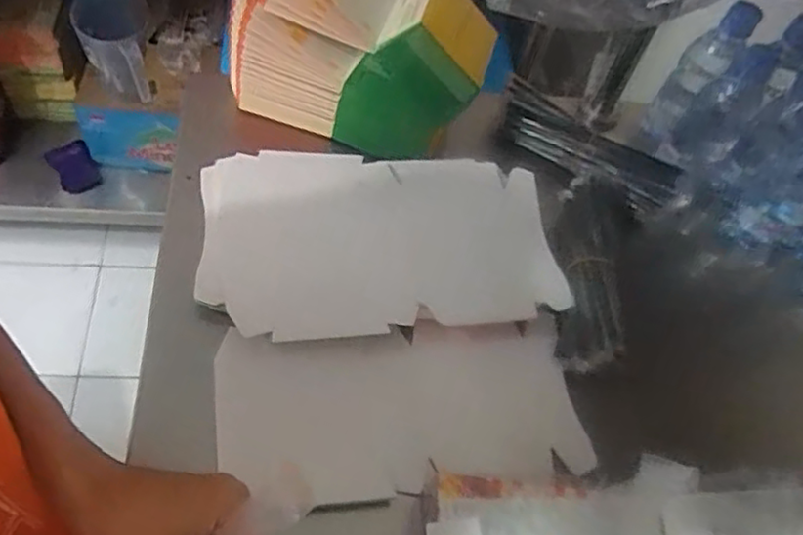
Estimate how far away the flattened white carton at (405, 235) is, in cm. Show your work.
Edges: (193, 294), (571, 294)
Actual span ~ 37.4 cm
Span in the image = 571 - 193 = 378 px
Focal length ~ 670 px
Distance from the camera = focal length * actual span / span in the image = 670 * 37.4 / 378 = 66.3 cm
